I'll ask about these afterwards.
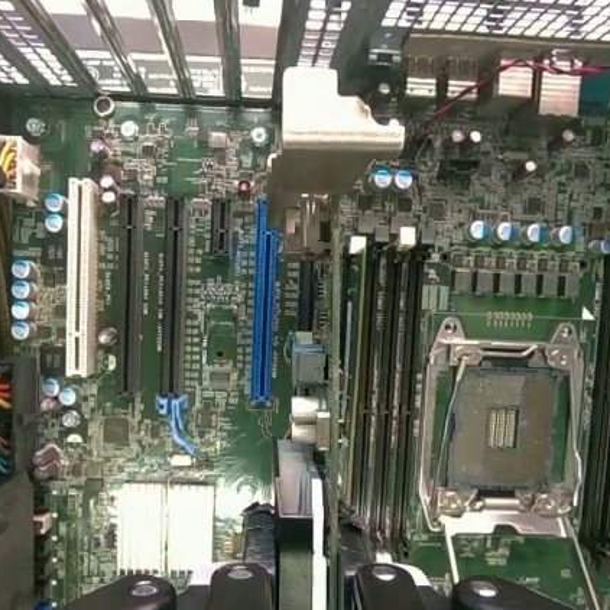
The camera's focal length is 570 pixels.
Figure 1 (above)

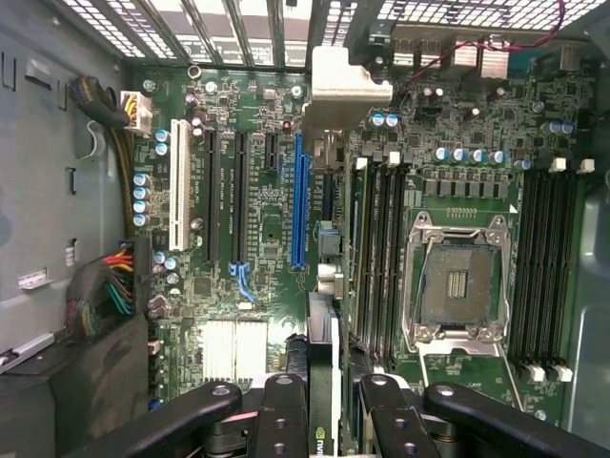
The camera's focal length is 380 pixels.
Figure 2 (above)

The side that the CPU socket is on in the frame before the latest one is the right.
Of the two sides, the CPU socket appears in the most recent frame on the right.
